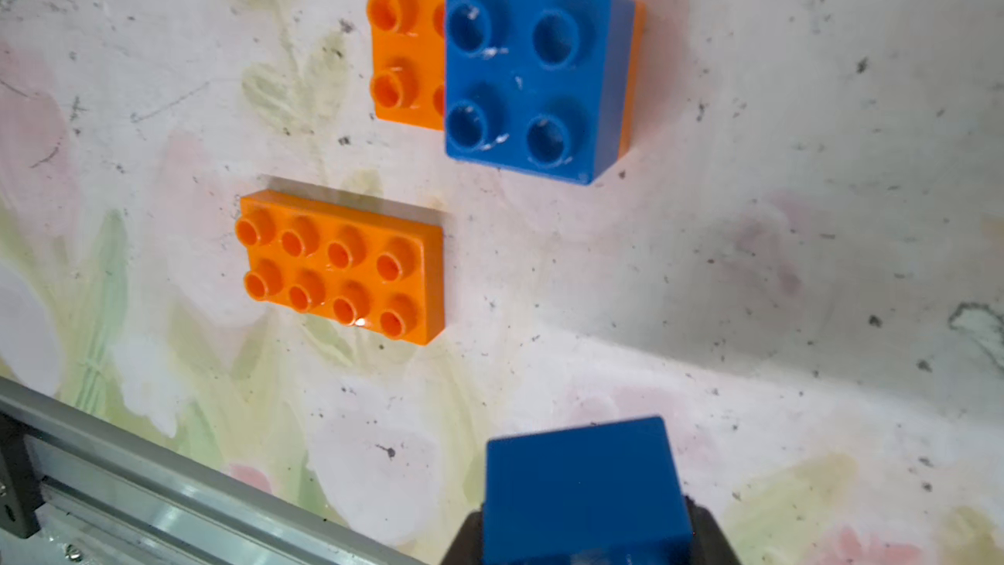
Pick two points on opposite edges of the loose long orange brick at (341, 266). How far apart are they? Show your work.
True size ≈ 3.1 cm
Endpoints: (330, 319), (354, 209)
Apparent size = sqrt((354 - 330)^2 + (319 - 209)^2) = 113 px
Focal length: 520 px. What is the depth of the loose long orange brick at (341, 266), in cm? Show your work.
Distance = focal length * true size / apparent size = 520 * 3.1 / 113 = 14.3 cm
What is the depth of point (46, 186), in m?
0.199
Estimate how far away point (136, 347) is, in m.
0.213
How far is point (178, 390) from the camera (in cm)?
21.3
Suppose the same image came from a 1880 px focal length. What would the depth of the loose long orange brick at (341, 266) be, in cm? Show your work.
Distance = focal length * true size / apparent size = 1880 * 3.1 / 113 = 51.6 cm
